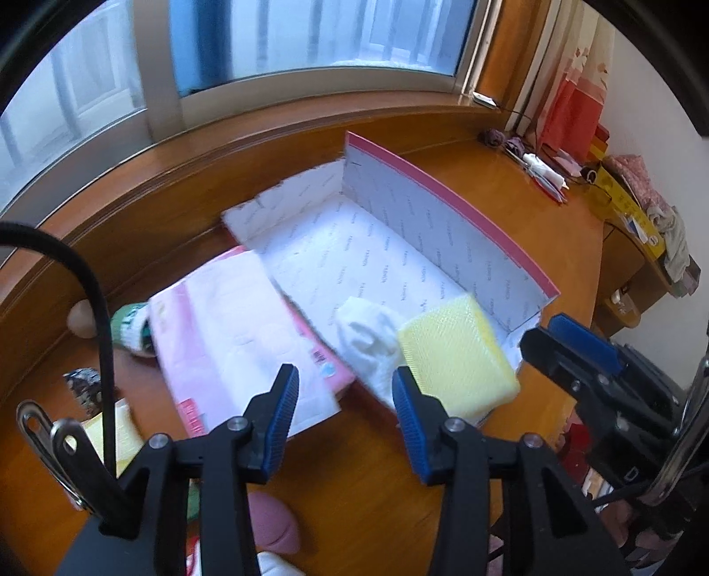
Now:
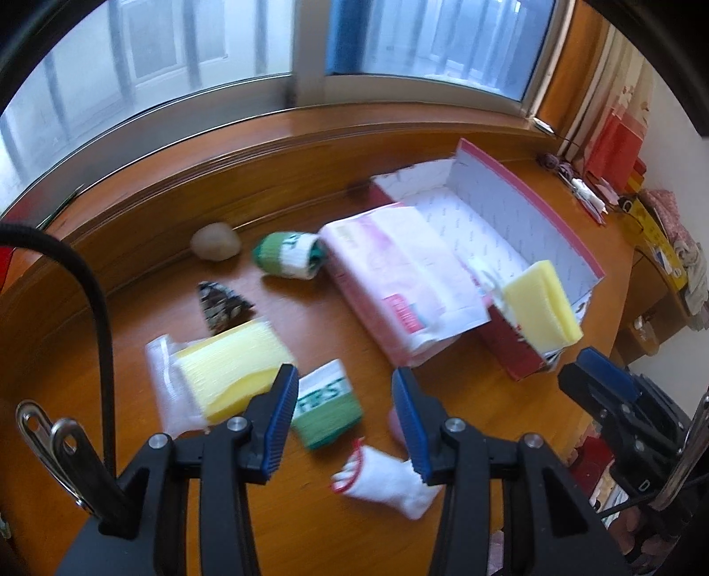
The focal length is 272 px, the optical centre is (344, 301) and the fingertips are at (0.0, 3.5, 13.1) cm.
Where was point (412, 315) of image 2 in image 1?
[202, 428]
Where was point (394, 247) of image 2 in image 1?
[198, 327]
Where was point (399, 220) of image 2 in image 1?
[222, 279]
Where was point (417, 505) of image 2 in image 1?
out of view
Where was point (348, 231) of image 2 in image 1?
[164, 308]
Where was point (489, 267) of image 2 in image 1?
[369, 310]
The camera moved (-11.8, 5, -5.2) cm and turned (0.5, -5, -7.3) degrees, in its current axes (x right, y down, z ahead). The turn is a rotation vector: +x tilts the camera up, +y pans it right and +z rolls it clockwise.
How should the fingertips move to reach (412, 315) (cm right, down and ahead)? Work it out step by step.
Same point in image 1: (202, 428)
Lens distortion: too large to triangulate
Estimated depth ~ 17.6 cm
Right of the camera ~ 4.6 cm
Down from the camera ~ 1.0 cm
From the fingertips = (right, down, depth) - fingertips = (4.6, 1.0, 17.6) - (0.0, 3.5, 13.1) = (4.6, -2.5, 4.5) cm
Between the fingers? no
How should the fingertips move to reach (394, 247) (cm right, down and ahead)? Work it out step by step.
Same point in image 1: (198, 327)
Lens distortion: too large to triangulate
Estimated depth ~ 20.7 cm
Right of the camera = (x - centre x) * depth / focal length = (394 - 344) * 20.7 / 272 = 3.8 cm
Down from the camera = (y - centre y) * depth / focal length = (247 - 301) * 20.7 / 272 = -4.1 cm
From the fingertips = (right, down, depth) - fingertips = (3.8, -4.1, 20.7) - (0.0, 3.5, 13.1) = (3.8, -7.6, 7.6) cm
Between the fingers? no
